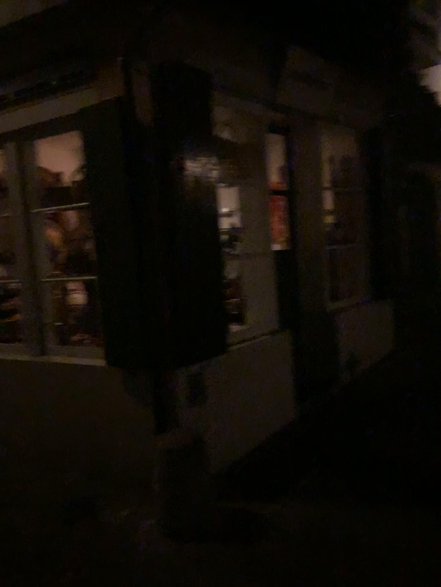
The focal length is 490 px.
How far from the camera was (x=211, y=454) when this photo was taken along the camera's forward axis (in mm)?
3111

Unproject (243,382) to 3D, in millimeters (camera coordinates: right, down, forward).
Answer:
(178, 712, 3635)

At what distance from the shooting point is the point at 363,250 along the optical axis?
4.86m

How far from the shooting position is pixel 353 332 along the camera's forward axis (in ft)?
15.0

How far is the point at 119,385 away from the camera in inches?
123

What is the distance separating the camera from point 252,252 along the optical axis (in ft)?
13.4

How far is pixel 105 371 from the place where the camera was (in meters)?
3.17

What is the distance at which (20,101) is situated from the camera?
3.11 m

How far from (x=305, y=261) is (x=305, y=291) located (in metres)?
0.28

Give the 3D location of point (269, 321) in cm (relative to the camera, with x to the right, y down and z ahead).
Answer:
(42, 29, 414)

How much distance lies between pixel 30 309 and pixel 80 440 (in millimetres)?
1022

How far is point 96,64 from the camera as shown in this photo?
2875 millimetres

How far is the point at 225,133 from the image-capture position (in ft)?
12.7

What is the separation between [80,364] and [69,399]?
0.89 ft

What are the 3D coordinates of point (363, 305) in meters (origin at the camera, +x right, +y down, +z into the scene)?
(1.39, 0.17, 4.75)
